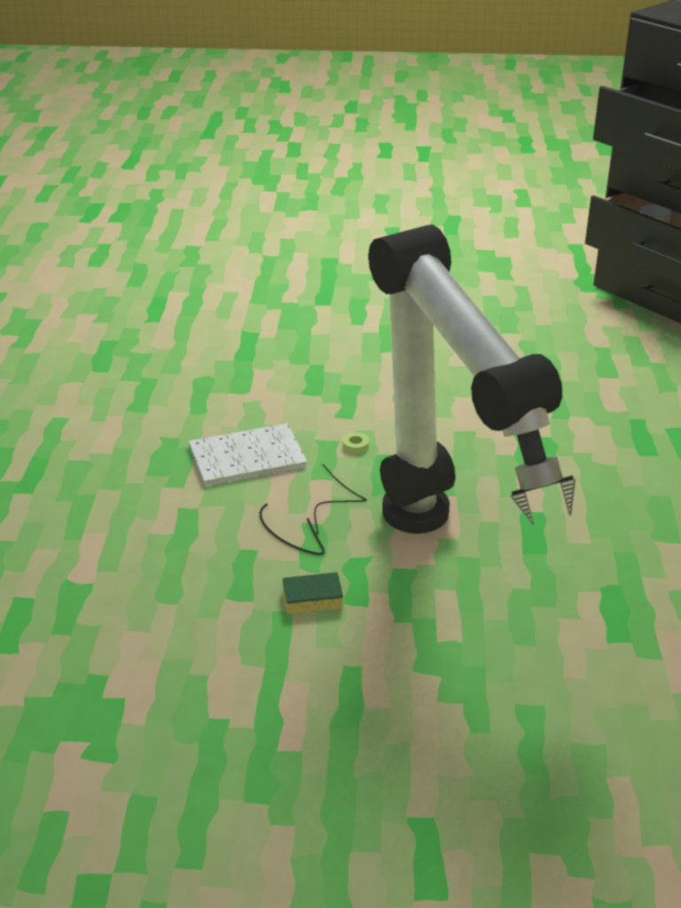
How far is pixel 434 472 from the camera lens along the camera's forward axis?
2478 millimetres

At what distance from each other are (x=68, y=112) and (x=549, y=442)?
2.682 metres

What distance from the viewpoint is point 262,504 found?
2.608 m

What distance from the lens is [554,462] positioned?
6.912 ft

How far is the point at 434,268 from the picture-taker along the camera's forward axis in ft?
7.303

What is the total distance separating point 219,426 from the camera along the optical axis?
285.3cm

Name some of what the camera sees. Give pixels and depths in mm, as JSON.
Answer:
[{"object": "sponge", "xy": [312, 592], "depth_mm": 2328}]

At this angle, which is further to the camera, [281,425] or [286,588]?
[281,425]

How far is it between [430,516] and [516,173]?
1.979 m

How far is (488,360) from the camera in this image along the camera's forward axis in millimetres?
2118

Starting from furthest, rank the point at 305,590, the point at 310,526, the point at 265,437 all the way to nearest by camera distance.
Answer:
the point at 265,437, the point at 310,526, the point at 305,590

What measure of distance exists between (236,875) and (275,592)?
2.123 ft

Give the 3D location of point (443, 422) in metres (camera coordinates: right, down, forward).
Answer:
(0.247, -0.075, 2.870)

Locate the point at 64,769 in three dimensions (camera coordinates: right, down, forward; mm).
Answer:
(-464, 529, 2018)

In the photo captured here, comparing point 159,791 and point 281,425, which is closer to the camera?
point 159,791

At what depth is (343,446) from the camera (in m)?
2.774

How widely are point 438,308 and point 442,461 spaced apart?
16.20 inches

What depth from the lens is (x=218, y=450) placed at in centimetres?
274.5
